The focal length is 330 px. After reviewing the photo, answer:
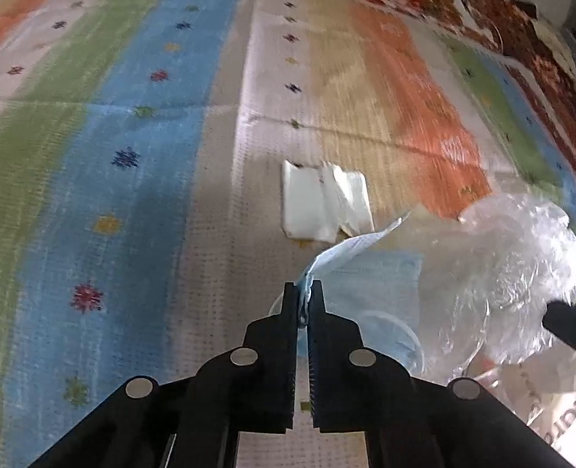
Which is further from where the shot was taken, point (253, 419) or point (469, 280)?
point (469, 280)

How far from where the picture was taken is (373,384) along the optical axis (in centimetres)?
6.8

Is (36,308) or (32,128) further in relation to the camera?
(32,128)

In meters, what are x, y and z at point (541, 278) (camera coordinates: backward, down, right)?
(-0.127, 0.024, 0.122)

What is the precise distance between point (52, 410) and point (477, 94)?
0.641 m

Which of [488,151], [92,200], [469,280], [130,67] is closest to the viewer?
[469,280]

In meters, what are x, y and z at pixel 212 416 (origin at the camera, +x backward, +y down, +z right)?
(-0.059, 0.037, -0.016)

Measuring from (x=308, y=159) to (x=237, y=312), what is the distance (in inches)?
5.64

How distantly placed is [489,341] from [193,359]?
0.158m

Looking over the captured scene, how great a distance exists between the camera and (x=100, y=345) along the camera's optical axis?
16.9cm

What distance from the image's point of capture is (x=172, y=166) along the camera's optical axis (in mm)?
244

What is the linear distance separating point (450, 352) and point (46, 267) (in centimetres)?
24.2

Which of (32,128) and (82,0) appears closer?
(32,128)

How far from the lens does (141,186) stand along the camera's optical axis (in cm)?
23.0

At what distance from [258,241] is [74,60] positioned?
30.2 centimetres

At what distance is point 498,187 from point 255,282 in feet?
1.004

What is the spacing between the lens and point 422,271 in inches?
5.69

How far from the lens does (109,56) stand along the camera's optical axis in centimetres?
29.5

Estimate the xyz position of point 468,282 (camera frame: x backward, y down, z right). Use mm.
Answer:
(-133, 23, 81)

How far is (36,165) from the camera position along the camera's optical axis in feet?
0.698

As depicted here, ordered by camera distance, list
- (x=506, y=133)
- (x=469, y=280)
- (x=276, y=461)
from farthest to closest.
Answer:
(x=506, y=133) → (x=276, y=461) → (x=469, y=280)

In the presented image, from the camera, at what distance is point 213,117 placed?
278 mm

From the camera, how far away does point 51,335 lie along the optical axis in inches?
6.37
